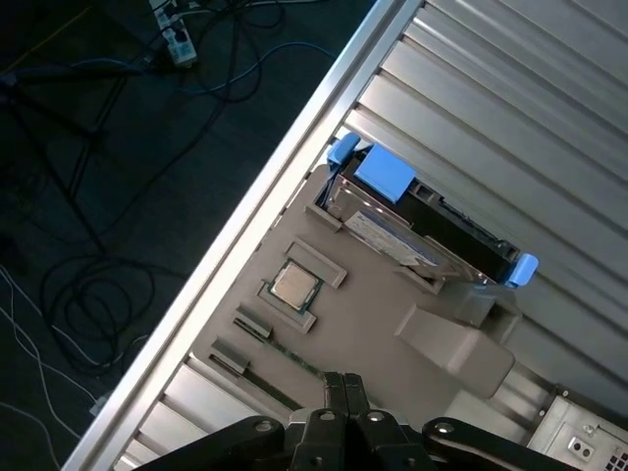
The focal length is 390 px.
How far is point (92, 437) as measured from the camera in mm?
341

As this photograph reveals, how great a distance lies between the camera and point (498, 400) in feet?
1.15

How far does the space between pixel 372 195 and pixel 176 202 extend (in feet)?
3.56

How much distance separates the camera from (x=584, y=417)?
1.053 ft

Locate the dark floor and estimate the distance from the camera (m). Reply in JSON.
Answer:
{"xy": [98, 196], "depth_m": 1.177}

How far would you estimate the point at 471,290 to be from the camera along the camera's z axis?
0.35 metres

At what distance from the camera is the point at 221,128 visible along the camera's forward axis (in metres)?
1.20

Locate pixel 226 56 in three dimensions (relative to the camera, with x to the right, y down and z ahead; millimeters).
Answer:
(-275, -576, 1205)

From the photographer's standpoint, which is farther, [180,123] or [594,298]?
[180,123]

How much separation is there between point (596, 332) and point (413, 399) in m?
0.18

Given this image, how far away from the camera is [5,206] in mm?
1172

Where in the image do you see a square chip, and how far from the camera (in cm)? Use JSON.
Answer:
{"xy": [294, 285], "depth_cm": 33.6}

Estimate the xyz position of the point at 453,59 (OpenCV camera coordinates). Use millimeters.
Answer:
(132, -172, 364)

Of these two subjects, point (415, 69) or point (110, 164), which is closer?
point (415, 69)

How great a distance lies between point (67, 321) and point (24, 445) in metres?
0.40

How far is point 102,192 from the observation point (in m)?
1.18

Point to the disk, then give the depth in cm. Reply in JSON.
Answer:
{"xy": [421, 235], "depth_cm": 20.0}

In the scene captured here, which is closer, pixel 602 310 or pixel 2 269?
pixel 602 310

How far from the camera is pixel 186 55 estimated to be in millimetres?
1185

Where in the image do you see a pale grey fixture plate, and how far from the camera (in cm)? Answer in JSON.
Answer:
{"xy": [373, 294], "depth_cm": 34.5}

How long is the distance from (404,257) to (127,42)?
126.3 centimetres
